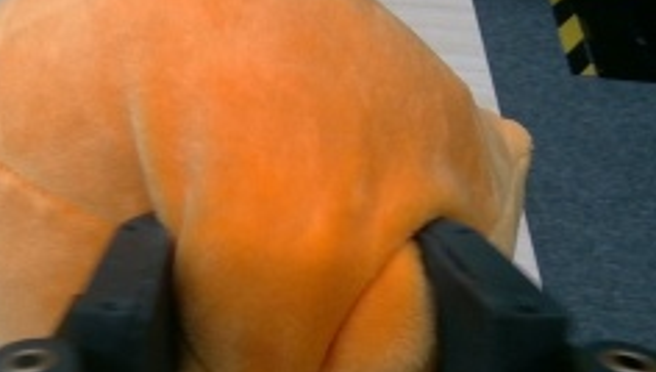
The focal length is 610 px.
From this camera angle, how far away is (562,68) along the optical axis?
1.48m

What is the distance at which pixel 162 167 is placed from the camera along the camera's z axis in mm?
80

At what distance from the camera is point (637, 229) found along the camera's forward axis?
3.910 feet

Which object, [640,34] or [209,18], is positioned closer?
[209,18]

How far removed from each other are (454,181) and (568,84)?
4.769ft

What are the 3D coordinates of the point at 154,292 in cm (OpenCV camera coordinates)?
(-2.1, 1.3, 6.9)

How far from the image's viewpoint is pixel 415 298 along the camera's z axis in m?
0.08

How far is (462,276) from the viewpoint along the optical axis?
3.11 inches

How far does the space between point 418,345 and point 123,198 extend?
0.151 feet

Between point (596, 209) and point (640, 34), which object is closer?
point (596, 209)

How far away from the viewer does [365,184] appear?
0.275 feet

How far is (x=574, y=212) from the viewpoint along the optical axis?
119.7cm

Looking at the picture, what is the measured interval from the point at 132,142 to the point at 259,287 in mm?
28

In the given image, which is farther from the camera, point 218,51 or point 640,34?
point 640,34

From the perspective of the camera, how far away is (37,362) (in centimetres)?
6.2

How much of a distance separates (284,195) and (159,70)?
0.03 metres

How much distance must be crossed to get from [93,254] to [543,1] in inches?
68.36

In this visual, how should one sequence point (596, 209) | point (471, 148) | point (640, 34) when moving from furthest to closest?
point (640, 34) > point (596, 209) > point (471, 148)

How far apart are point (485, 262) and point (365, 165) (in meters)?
0.02

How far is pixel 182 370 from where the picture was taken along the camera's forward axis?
8.3 cm

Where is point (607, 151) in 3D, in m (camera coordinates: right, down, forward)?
(0.555, -0.067, 1.318)

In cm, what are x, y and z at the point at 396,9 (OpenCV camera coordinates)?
(3.2, -8.6, 30.8)

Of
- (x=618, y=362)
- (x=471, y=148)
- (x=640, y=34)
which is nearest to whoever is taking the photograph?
(x=618, y=362)
